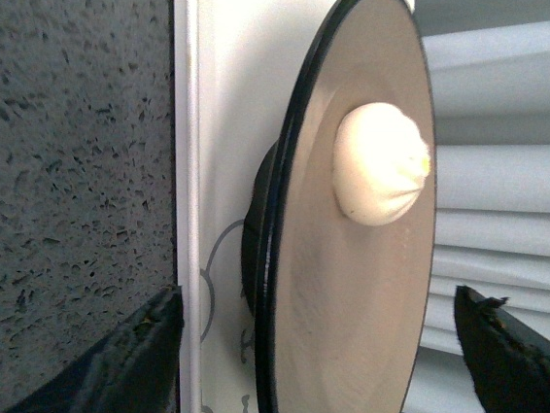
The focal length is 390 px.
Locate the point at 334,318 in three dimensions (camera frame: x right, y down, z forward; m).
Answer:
(0.030, 0.057, 0.195)

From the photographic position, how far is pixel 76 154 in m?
0.103

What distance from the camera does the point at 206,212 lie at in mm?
142

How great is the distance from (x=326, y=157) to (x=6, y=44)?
0.117 meters

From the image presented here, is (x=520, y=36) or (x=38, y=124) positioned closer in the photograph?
(x=38, y=124)

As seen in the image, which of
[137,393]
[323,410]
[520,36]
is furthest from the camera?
[520,36]

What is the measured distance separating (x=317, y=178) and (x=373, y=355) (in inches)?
4.87

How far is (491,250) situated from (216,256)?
31.0 centimetres

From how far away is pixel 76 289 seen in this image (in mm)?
105

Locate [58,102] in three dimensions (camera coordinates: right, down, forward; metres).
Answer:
(-0.055, -0.026, 0.099)

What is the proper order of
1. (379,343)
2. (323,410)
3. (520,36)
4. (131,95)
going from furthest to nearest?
(520,36)
(379,343)
(323,410)
(131,95)

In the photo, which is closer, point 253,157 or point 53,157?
point 53,157

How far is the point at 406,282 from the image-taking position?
265 mm

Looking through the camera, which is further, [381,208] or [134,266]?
[381,208]

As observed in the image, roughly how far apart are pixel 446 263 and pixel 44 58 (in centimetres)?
37.4

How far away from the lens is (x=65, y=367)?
10.3cm

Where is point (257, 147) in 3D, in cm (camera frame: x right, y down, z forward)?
(-0.7, -2.6, 17.0)

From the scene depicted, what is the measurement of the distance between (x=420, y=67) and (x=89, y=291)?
0.204 metres

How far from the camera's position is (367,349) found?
0.734ft

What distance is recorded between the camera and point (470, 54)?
34.7 centimetres

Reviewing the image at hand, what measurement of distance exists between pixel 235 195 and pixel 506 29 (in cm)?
32.2

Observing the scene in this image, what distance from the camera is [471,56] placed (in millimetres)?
347

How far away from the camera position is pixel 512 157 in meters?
0.349
